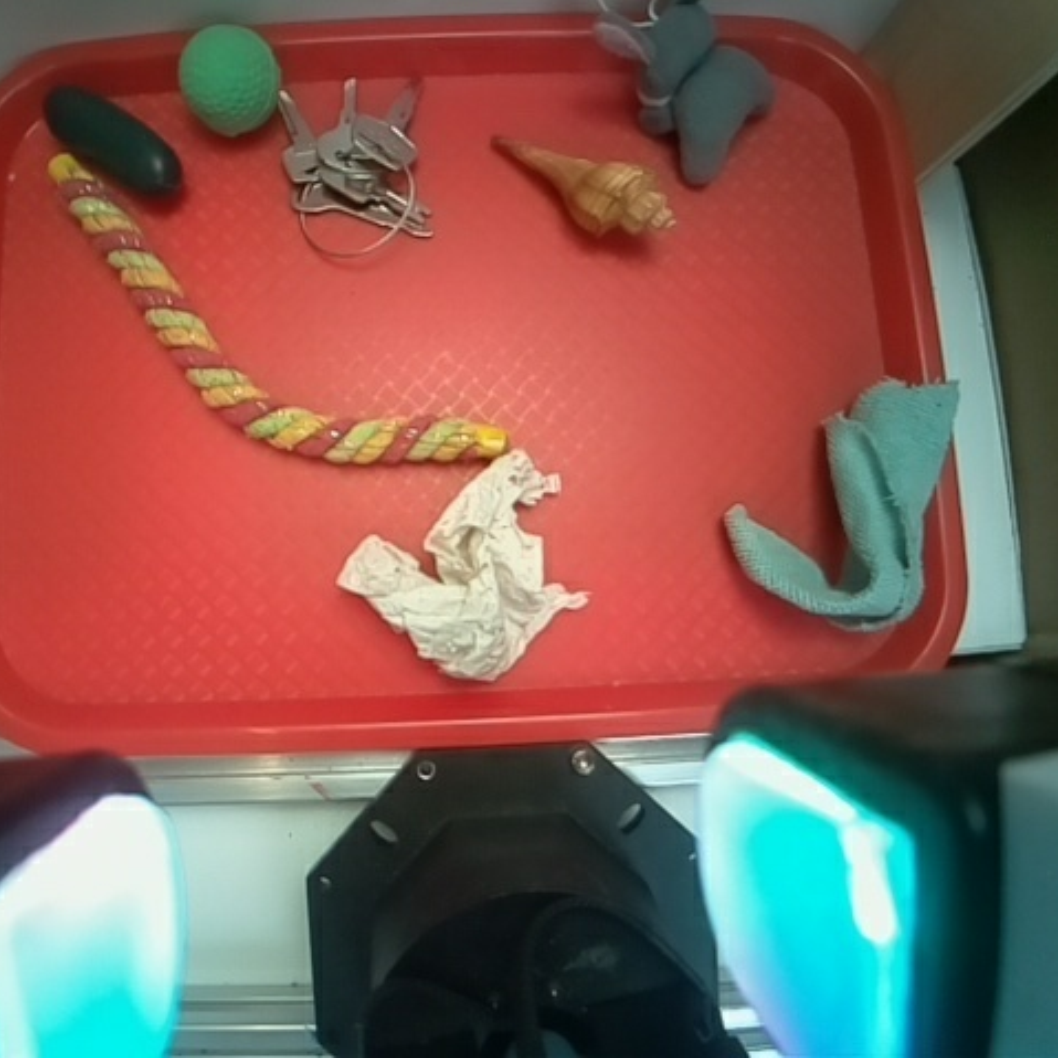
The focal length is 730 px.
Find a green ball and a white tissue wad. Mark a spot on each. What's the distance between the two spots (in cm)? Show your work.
Green ball: at (230, 76), depth ~ 30.6 cm
White tissue wad: at (471, 575), depth ~ 30.7 cm
Gap across the image ~ 24.0 cm
Depth gap = 30.7 - 30.6 = 0.1 cm
Straight-line distance = sqrt(gap across the image**2 + depth gap**2) = sqrt(24.0**2 + 0.1**2) = 24.0 cm
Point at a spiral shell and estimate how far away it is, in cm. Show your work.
Pixel: (593, 188)
Edges: (577, 223), (589, 160)
Size in pixels = sqrt((589 - 577)**2 + (223 - 160)**2) = 64 px
Actual size ~ 2.7 cm
Depth = focal length * actual size / size in pixels = 730 * 2.7 / 64 = 30.8 cm
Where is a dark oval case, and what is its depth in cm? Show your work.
Pixel: (111, 135)
Edges: (99, 168), (129, 116)
Size in pixels = sqrt((129 - 99)**2 + (168 - 116)**2) = 60 px
Actual size ~ 2.7 cm
Depth = focal length * actual size / size in pixels = 730 * 2.7 / 60 = 32.9 cm
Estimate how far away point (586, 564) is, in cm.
31.8
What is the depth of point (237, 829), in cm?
31.6
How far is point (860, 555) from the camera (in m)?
0.305
